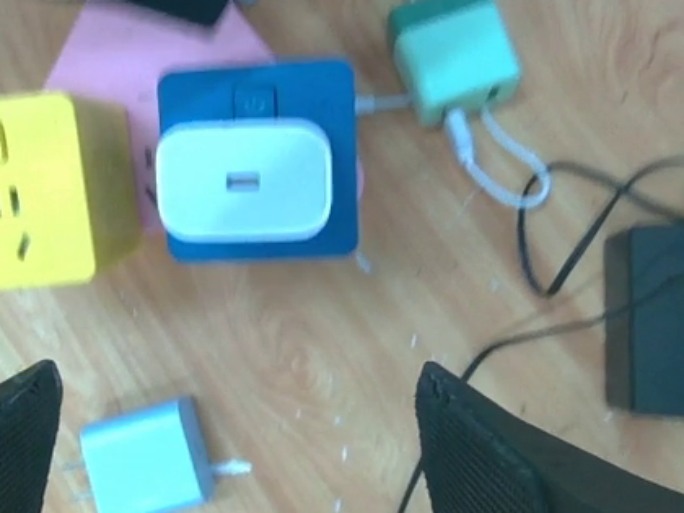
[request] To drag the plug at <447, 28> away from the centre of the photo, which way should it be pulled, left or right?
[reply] right
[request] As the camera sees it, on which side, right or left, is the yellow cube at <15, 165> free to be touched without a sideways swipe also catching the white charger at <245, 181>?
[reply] left
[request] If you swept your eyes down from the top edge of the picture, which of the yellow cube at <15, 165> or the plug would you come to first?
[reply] the plug
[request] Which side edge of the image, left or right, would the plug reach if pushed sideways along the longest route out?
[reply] left
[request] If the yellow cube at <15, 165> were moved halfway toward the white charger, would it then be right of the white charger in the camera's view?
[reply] no
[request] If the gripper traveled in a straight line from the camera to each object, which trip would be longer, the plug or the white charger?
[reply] the plug
